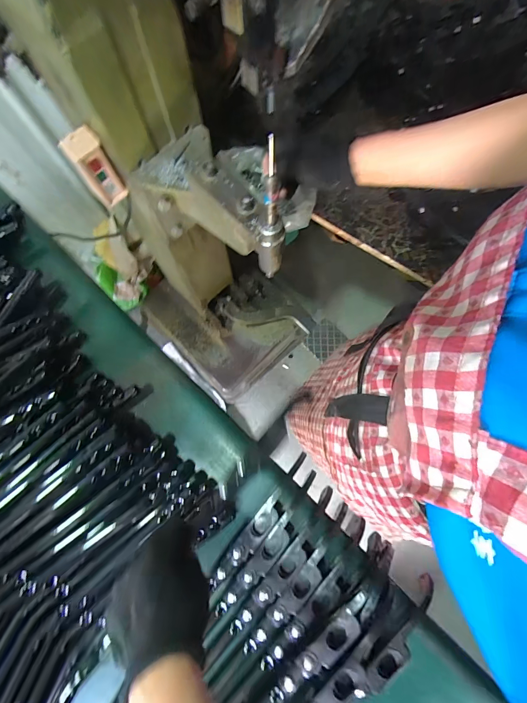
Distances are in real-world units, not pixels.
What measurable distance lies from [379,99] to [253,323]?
700 mm

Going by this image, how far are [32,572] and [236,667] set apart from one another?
0.862ft

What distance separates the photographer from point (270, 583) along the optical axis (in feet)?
1.291

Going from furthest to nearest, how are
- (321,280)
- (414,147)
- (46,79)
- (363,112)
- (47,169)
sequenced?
(321,280)
(47,169)
(363,112)
(46,79)
(414,147)

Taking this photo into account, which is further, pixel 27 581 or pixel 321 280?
pixel 321 280

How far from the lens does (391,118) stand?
0.619 m

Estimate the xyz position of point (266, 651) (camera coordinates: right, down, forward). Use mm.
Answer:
(4, 352, 383)

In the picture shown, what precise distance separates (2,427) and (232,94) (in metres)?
0.615

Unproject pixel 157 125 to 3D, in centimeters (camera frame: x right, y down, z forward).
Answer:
(-16.5, -35.0, 50.6)

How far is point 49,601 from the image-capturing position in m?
0.378

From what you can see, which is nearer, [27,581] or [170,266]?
[27,581]

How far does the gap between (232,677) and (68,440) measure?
0.342 meters

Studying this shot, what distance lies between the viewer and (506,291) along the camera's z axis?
0.532ft

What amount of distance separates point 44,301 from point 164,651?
1.550 feet

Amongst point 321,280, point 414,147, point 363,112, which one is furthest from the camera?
point 321,280

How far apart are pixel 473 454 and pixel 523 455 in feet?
0.057

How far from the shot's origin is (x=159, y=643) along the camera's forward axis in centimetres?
23.7

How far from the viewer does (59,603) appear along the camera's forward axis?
1.244ft

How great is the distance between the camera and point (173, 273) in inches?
41.17

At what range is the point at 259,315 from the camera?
1.138 meters

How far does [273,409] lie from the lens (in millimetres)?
1235

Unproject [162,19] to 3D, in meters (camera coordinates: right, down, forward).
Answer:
(-0.123, -0.404, 0.398)

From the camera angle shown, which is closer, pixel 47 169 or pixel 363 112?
pixel 363 112
